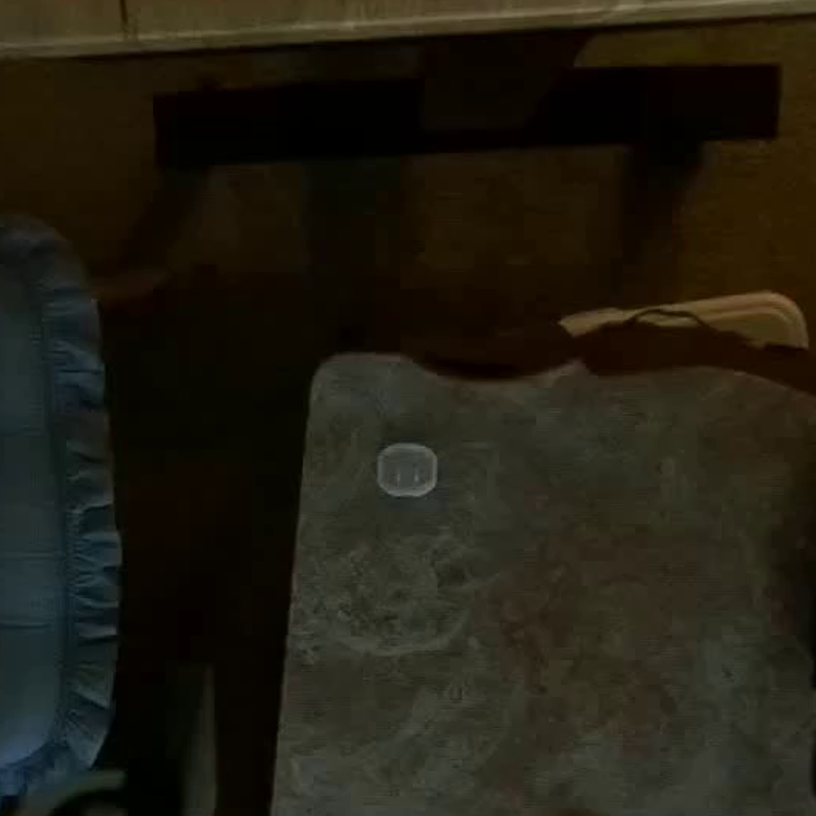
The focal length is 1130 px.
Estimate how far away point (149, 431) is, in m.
1.373
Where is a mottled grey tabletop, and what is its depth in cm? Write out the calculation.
Pixel: (549, 611)
Edges: (287, 636), (810, 682)
Apparent size = sqrt((810 - 287)**2 + (682 - 636)**2) = 525 px
True size ~ 36.0 cm
Depth = focal length * true size / apparent size = 1130 * 36.0 / 525 = 77.5 cm
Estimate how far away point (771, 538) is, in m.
0.754
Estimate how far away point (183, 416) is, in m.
1.365
